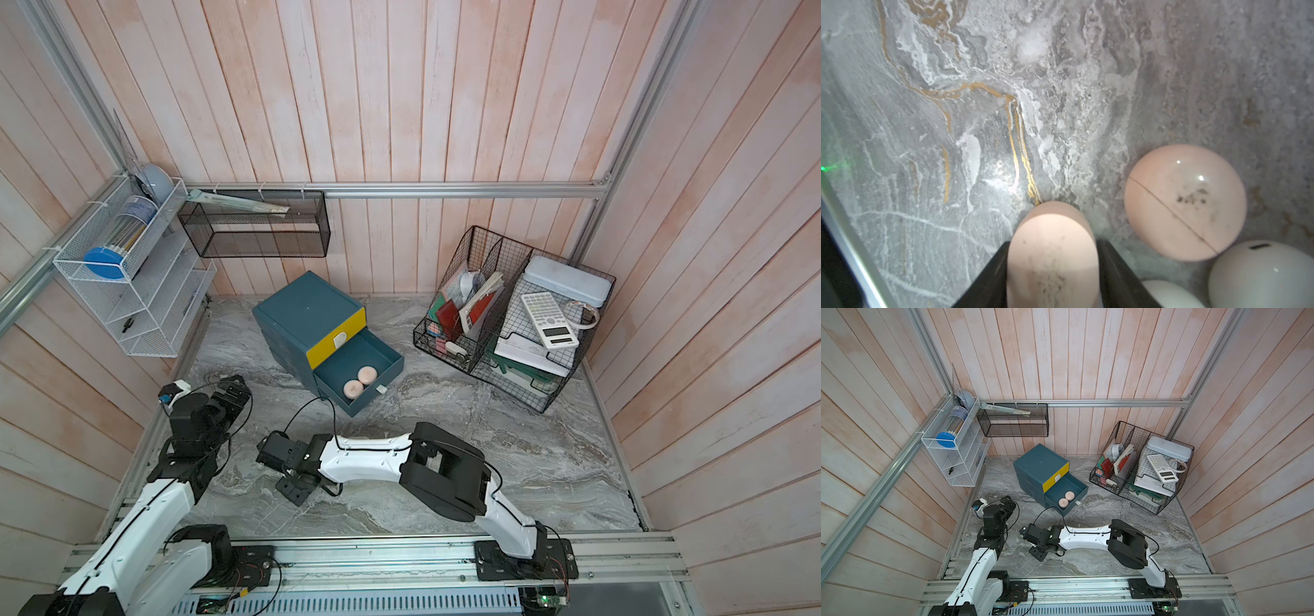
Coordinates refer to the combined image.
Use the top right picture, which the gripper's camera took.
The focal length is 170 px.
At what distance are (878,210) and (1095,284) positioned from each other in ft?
0.42

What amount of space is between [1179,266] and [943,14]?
183 mm

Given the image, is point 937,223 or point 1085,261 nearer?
point 1085,261

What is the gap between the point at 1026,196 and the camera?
0.10 m

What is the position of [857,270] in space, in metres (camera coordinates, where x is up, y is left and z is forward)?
(-0.065, 0.116, 0.100)

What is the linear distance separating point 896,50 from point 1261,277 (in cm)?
20.6

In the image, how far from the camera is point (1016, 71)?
0.10m

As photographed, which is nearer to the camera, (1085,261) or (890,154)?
(1085,261)

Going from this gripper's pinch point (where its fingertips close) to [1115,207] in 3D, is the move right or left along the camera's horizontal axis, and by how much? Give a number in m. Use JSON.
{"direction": "right", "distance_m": 0.031}

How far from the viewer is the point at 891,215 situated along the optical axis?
10.3cm

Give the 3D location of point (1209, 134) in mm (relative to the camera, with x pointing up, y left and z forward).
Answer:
(8, -79, 89)

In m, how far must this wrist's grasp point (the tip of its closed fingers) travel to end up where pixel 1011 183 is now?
0.04

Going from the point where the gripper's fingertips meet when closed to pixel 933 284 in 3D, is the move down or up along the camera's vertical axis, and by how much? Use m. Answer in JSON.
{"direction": "down", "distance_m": 0.024}

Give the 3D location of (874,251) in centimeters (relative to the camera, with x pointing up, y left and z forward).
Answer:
(-5.7, 11.2, 10.5)

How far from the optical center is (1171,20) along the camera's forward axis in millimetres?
89

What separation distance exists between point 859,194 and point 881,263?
42 mm

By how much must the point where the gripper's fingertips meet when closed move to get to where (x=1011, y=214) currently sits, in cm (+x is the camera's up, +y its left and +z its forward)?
(1.7, 2.7, 0.3)

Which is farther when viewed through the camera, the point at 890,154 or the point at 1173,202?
the point at 890,154

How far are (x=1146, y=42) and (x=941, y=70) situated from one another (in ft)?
0.37

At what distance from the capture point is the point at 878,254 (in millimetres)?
105

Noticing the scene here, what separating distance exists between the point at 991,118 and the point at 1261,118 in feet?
0.46

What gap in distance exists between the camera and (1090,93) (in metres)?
0.09

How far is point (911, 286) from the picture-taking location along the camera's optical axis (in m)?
0.10

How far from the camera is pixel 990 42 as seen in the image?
0.10 metres

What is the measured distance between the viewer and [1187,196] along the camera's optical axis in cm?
7.2
